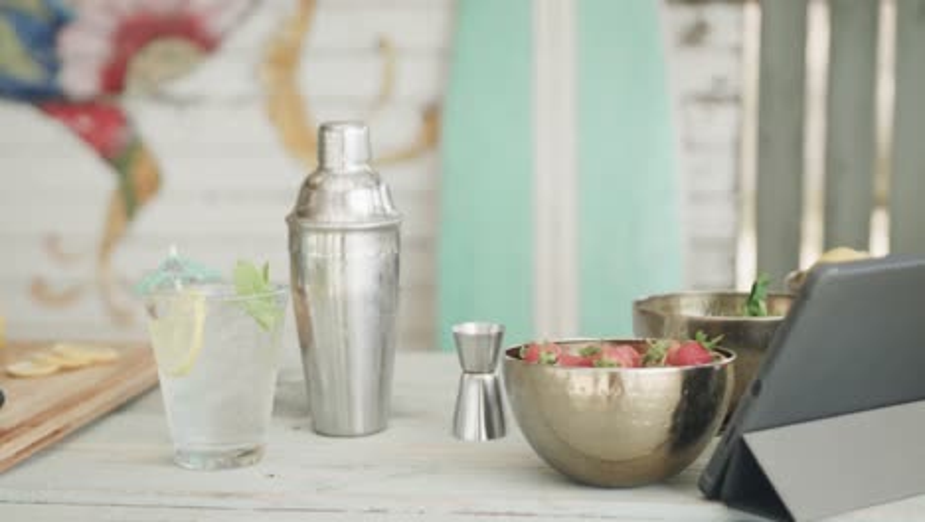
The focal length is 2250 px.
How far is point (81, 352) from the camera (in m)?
1.924
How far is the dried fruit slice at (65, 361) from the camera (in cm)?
189.4
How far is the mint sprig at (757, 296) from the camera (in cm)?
172.2
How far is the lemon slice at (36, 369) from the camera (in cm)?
185.9
